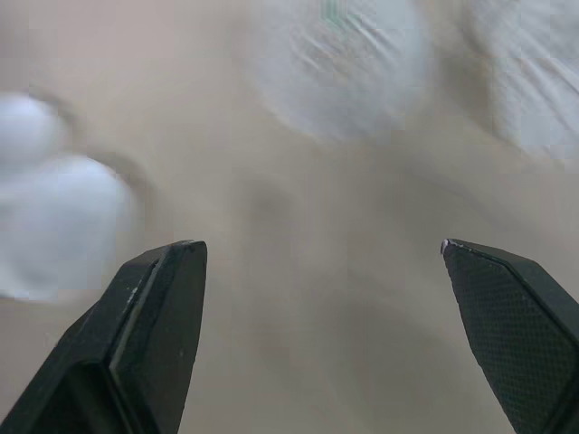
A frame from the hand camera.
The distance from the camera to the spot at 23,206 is 0.140 m.
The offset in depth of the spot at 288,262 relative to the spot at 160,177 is -0.037 m.
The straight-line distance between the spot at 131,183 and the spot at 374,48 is 0.110 m.
